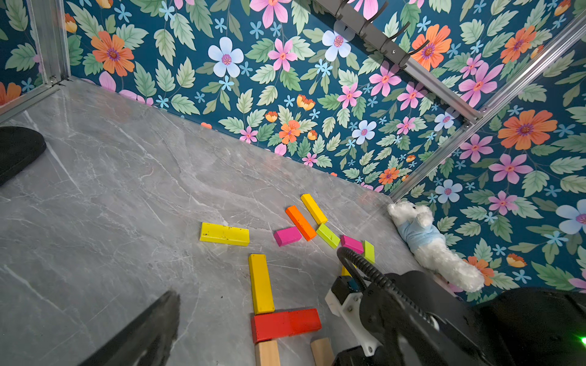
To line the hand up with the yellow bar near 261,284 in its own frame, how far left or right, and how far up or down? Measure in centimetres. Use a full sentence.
The alignment correction needed for the yellow bar near 261,284 in the gripper frame is 3.7 cm to the left and 20.5 cm down.
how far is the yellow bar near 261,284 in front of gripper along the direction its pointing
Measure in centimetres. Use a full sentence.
The along-axis distance from the fingertips to the yellow bar near 261,284 works out to 17.1 cm.
